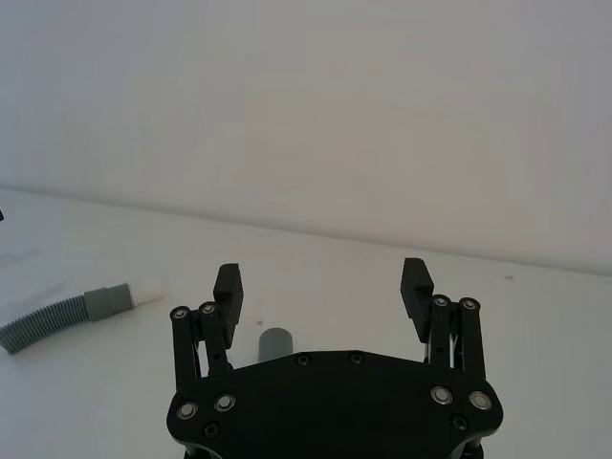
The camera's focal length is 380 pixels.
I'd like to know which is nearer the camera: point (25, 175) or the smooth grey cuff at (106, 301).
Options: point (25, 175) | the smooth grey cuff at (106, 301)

the smooth grey cuff at (106, 301)

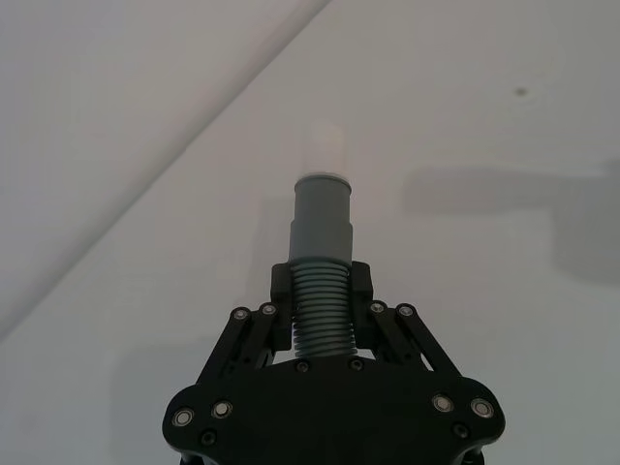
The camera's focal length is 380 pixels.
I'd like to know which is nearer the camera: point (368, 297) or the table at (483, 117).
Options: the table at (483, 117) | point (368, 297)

point (368, 297)

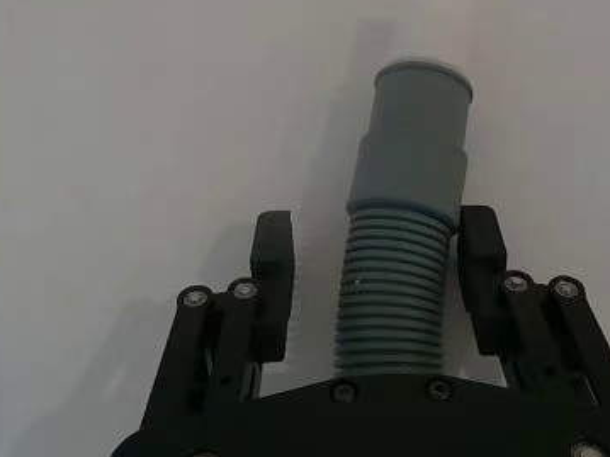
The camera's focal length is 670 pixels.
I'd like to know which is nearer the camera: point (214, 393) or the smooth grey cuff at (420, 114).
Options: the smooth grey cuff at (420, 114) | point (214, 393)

point (214, 393)

